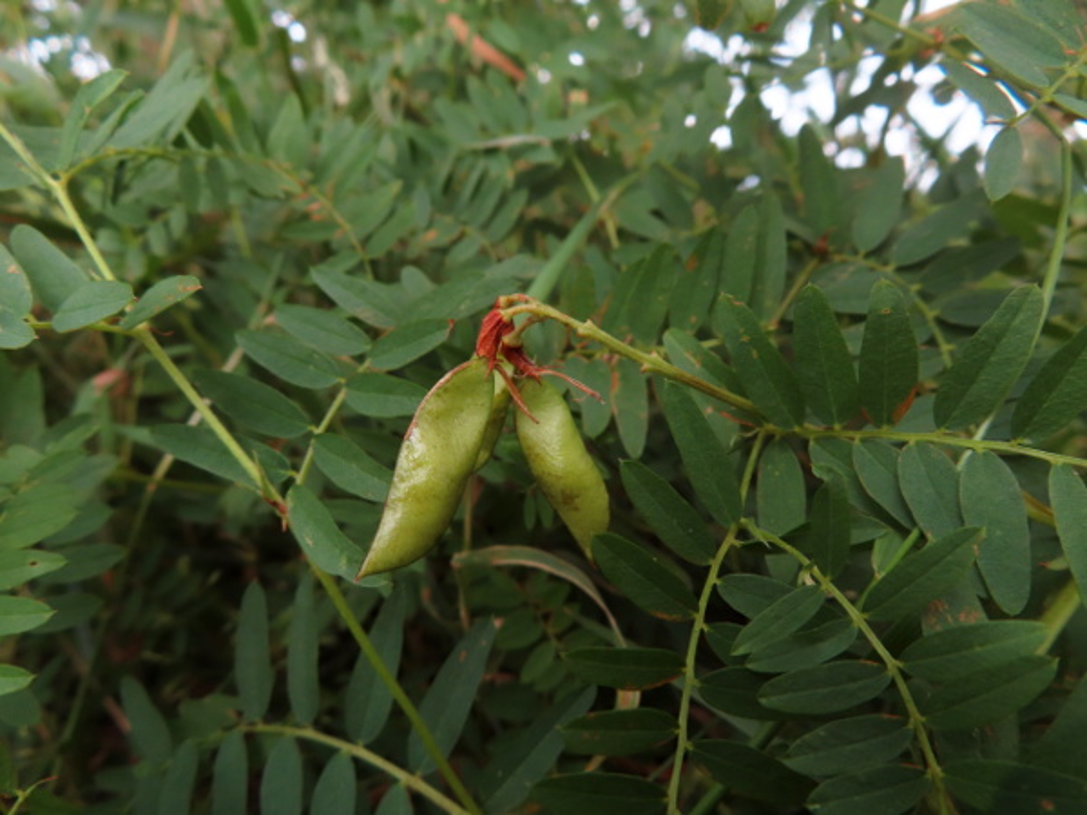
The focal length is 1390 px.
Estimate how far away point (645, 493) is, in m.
0.213
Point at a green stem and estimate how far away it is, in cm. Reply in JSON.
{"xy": [633, 354], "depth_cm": 20.7}
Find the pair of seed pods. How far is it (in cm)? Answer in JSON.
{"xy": [470, 446], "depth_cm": 20.1}
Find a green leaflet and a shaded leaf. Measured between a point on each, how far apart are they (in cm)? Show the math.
Green leaflet: at (886, 357), depth: about 21.3 cm
Shaded leaf: at (999, 527), depth: about 20.3 cm
Gap across the image: about 2.9 cm
Depth gap = 21.3 - 20.3 = 1.0 cm
Straight-line distance = sqrt(gap across the image^2 + depth gap^2) = sqrt(2.9^2 + 1.0^2) = 3.1 cm
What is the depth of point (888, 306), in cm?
20.9
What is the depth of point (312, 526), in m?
0.224
